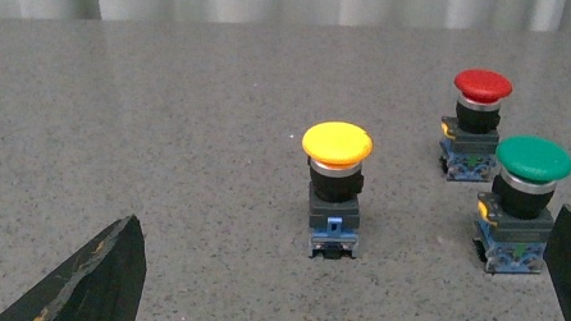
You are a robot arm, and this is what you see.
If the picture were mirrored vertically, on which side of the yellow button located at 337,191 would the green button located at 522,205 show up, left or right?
right
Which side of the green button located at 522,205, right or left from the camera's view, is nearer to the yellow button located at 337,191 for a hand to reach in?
left
